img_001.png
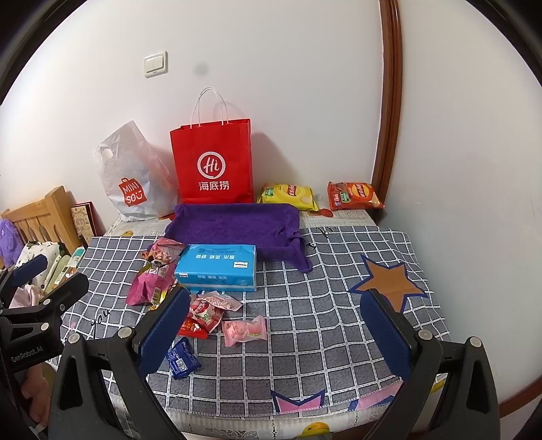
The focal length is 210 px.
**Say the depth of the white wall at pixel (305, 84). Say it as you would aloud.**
twenty-one inches

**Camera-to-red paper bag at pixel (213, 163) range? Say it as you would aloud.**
twenty-two inches

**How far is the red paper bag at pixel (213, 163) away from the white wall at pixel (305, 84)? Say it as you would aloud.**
fifteen inches

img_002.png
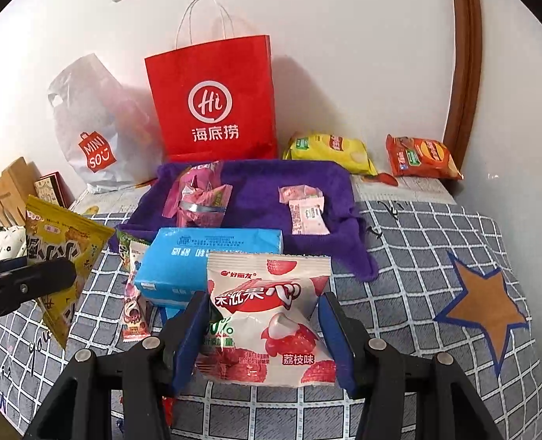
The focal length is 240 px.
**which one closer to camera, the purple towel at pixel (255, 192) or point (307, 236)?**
point (307, 236)

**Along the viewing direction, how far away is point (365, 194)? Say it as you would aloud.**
sixteen inches

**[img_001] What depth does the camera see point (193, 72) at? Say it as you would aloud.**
nineteen inches

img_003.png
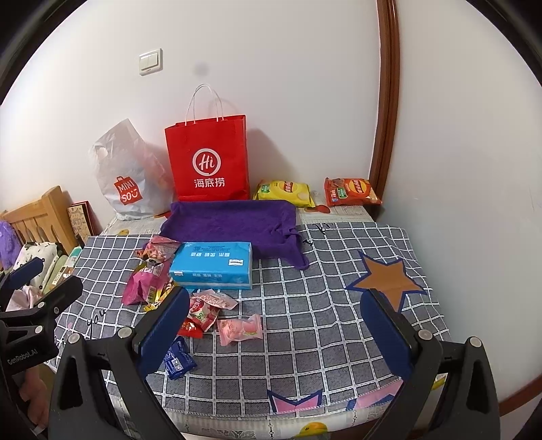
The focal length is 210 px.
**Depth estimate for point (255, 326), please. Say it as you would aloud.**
twelve inches

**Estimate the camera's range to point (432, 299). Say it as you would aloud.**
fourteen inches

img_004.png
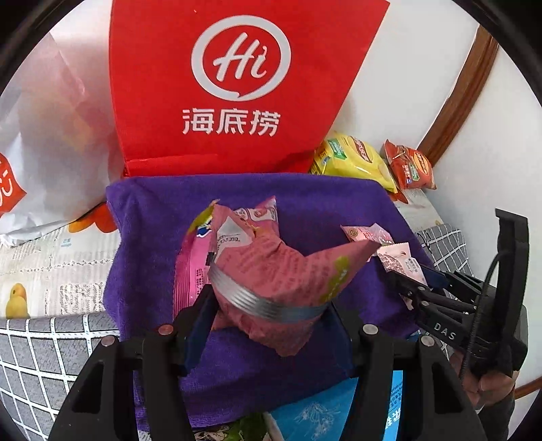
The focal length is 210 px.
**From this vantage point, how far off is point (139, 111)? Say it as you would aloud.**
five inches

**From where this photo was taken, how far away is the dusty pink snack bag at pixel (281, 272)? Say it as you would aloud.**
four inches

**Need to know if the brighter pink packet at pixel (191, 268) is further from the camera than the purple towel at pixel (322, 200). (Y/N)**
N

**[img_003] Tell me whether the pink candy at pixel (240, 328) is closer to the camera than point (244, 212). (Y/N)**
Y

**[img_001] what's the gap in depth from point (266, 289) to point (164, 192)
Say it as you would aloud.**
seven inches

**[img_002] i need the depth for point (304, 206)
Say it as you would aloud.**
fourteen inches

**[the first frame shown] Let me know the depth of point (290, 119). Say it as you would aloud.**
twenty-four inches

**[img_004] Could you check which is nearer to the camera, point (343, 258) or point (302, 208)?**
point (343, 258)

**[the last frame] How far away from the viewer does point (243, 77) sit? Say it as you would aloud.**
six inches

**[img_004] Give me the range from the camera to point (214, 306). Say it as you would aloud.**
four inches

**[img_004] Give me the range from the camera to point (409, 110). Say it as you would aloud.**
fourteen inches

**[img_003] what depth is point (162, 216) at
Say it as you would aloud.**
twenty-four inches

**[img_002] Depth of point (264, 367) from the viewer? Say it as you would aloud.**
three inches

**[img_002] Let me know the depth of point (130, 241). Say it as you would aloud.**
eleven inches

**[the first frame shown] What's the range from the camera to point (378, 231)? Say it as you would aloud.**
twenty-two inches

